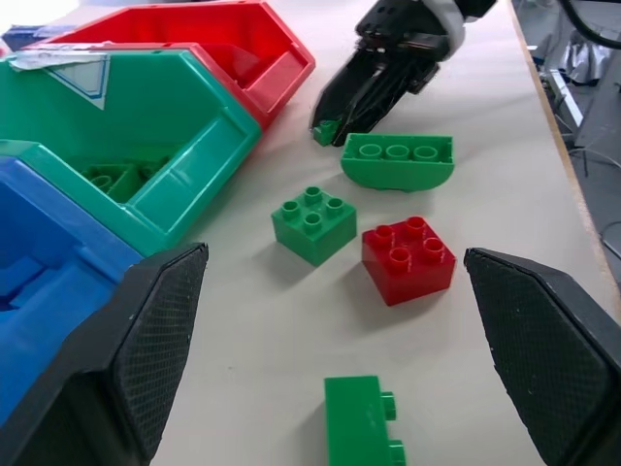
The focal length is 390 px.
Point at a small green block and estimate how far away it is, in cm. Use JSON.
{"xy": [313, 223], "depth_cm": 19.7}
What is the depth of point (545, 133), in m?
0.265
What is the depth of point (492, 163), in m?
0.246
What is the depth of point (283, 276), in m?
0.199
